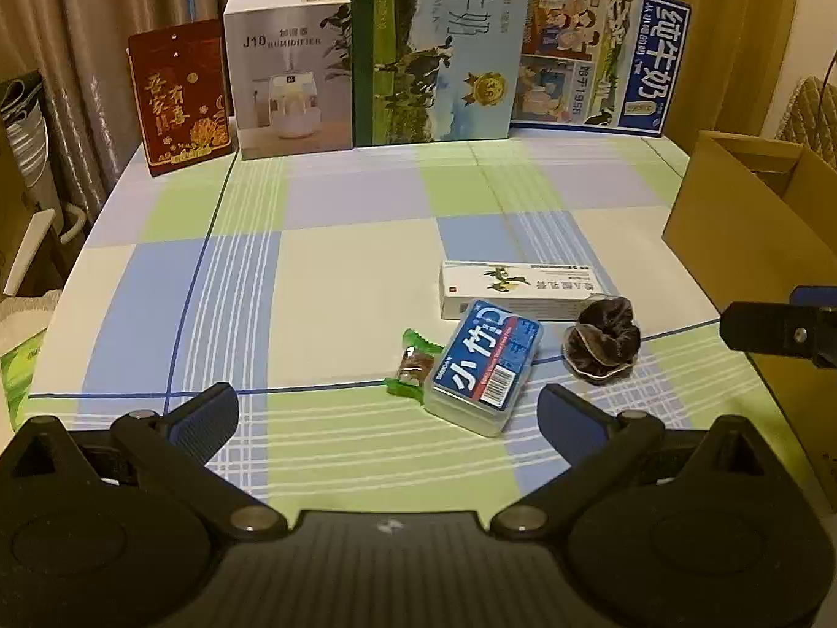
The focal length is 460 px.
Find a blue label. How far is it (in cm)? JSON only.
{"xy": [485, 366], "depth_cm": 27.7}
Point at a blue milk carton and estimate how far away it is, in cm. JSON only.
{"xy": [596, 54], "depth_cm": 52.6}
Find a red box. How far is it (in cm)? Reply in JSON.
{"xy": [179, 94], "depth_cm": 44.2}
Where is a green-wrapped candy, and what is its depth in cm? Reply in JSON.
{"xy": [413, 362], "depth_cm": 29.8}
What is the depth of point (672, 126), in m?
0.732
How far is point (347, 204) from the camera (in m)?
0.450
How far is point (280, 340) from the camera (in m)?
0.326
